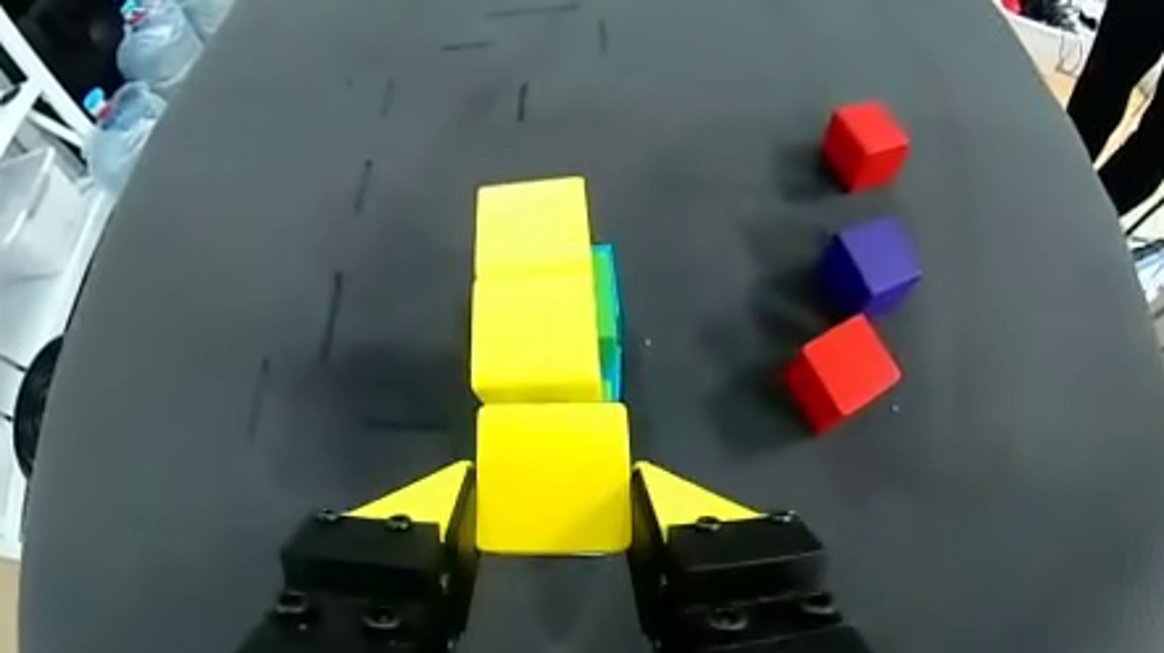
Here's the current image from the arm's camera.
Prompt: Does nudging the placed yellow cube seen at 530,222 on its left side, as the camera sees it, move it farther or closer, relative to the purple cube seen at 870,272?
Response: Closer

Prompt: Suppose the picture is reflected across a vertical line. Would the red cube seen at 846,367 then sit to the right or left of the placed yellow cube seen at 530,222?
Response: Left

